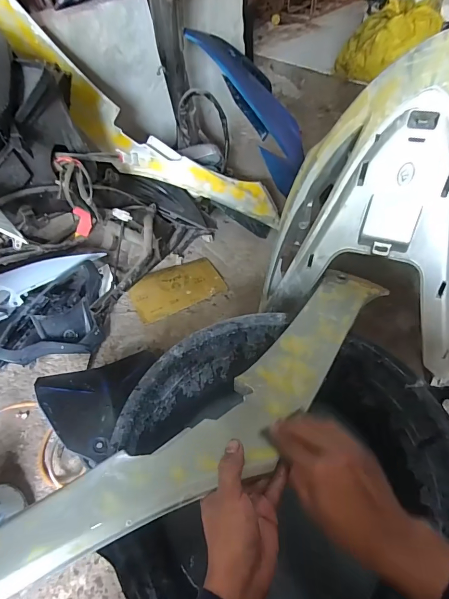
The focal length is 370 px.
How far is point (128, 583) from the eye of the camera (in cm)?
41.2

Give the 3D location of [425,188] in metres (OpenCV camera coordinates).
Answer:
(0.278, -0.151, 0.548)

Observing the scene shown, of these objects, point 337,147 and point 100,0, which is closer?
point 337,147

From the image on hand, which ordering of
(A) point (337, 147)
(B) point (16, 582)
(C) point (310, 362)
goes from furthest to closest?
(A) point (337, 147) → (C) point (310, 362) → (B) point (16, 582)

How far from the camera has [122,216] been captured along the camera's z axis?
72.7cm

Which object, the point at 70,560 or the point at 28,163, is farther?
the point at 28,163

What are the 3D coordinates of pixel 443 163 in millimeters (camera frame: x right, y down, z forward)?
(291, -178, 531)

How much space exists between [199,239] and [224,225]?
0.311 feet

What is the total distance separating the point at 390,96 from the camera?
0.538 meters

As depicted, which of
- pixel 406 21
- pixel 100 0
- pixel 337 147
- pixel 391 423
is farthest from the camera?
pixel 406 21

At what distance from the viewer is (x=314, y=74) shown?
1426 mm

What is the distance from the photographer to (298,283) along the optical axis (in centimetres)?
68.7

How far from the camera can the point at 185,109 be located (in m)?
0.943

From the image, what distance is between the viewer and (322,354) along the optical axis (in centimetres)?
50.4

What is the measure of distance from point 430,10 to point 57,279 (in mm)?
1316

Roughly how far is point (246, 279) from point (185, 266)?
0.161 m

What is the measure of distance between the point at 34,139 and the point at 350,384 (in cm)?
62.1

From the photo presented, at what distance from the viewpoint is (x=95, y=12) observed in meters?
0.888

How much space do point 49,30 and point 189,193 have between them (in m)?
0.437

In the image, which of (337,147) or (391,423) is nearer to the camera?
(391,423)

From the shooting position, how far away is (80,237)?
0.656 metres

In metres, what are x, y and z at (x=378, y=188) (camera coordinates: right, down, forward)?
(0.223, -0.159, 0.571)

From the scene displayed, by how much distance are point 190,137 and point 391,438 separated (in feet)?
2.764
